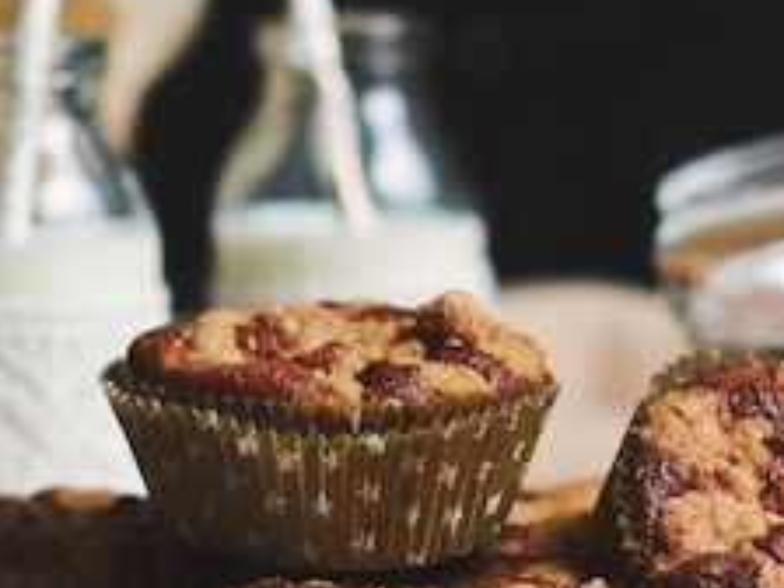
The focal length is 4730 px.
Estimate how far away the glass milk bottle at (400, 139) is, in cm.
104.0
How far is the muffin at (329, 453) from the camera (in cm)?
75.6
